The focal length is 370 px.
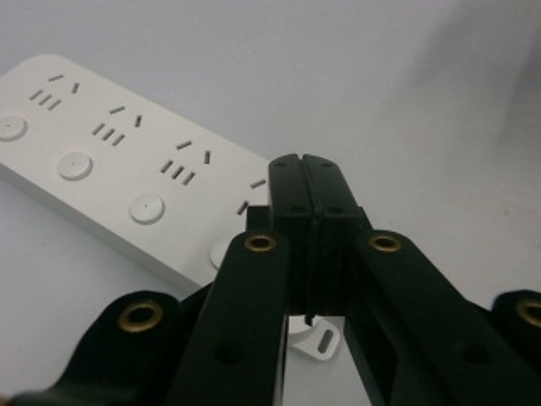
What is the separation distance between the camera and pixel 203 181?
0.559ft

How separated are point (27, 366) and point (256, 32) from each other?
241 mm

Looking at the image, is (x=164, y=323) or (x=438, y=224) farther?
(x=438, y=224)

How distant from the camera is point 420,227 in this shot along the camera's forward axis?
7.80 inches

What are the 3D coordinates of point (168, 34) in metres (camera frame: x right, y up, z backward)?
(-0.073, 0.120, -0.261)

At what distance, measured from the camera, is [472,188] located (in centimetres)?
21.1

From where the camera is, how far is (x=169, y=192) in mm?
167

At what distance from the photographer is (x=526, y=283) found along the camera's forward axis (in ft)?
0.609

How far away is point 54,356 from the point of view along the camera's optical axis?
0.162m

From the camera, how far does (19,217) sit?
0.628ft

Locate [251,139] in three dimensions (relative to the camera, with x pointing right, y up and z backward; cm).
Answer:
(-1.2, 3.8, -22.1)

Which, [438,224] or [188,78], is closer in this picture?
[438,224]

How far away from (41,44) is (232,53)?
0.131 meters

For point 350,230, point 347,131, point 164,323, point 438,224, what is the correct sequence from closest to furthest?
point 164,323
point 350,230
point 438,224
point 347,131

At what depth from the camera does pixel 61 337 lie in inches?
6.50

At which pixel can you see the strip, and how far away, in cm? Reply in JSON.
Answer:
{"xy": [87, 153], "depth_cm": 17.6}

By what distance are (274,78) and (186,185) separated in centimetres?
11.4

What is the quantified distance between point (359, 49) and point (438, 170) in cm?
10.8
